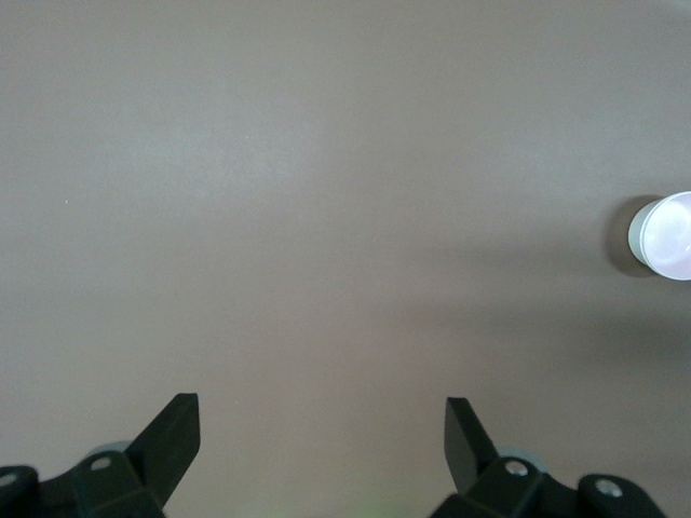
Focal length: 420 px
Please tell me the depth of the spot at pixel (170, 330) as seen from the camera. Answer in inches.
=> 25.0 inches
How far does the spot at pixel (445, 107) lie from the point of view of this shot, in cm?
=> 58.5 centimetres
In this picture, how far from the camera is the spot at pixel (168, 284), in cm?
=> 62.6 centimetres
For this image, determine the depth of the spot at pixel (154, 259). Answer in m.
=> 0.621 metres
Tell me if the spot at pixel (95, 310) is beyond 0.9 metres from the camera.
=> no
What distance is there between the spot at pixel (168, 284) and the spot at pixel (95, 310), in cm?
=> 12.3 centimetres
